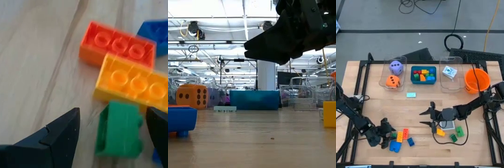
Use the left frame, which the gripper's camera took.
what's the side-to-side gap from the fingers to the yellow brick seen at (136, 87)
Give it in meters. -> right by 0.019 meters
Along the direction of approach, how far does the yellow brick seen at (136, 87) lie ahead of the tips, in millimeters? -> 11 millimeters
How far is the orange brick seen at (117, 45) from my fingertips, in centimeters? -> 5.9 centimeters
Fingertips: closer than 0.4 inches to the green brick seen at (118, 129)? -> no
